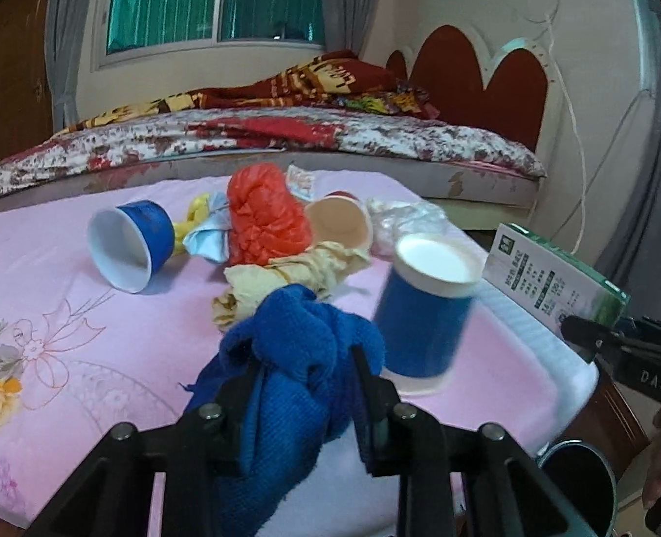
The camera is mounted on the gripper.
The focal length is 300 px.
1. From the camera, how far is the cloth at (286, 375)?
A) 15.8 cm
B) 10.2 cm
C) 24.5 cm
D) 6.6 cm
B
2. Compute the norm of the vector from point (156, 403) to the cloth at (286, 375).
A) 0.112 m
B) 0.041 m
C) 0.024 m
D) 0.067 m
A
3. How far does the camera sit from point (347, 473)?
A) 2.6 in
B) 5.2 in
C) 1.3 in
B
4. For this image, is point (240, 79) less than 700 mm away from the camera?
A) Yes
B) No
B
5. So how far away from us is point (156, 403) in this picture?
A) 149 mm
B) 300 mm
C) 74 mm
A
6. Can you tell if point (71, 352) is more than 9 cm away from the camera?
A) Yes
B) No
A
